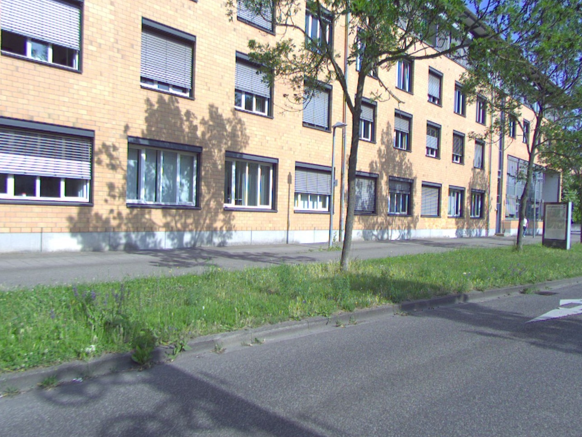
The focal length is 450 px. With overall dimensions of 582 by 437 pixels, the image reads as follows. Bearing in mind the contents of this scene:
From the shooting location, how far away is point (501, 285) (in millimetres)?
10003

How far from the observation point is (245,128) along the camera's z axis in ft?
54.2

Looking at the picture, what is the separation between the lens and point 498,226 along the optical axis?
36.4m

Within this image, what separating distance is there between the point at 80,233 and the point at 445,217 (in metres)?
23.2

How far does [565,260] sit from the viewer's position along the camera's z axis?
51.3ft

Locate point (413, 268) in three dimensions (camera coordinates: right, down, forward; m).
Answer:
(3.14, 1.23, 11.72)

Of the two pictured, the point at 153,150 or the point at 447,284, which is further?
the point at 153,150

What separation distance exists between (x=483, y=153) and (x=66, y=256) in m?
31.2

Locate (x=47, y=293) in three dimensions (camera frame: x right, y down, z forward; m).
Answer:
(-3.43, 1.01, 6.09)

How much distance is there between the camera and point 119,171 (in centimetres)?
1286

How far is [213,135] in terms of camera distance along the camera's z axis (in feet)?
50.4

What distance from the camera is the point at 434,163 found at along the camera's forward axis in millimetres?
27866

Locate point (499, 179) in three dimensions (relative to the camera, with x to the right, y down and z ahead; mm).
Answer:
(16211, -2928, 36120)

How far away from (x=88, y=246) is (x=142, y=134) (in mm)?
3601

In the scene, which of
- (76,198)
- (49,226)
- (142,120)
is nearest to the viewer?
(49,226)

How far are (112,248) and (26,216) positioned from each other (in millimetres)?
2453

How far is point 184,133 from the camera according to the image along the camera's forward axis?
14.5 metres

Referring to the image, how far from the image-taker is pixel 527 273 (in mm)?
11480

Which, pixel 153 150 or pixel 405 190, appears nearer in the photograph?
pixel 153 150

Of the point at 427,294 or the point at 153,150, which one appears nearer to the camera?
the point at 427,294

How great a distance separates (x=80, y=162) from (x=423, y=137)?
65.9 feet

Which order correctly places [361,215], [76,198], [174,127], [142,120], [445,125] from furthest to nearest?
[445,125], [361,215], [174,127], [142,120], [76,198]

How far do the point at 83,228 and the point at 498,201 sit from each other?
107 ft
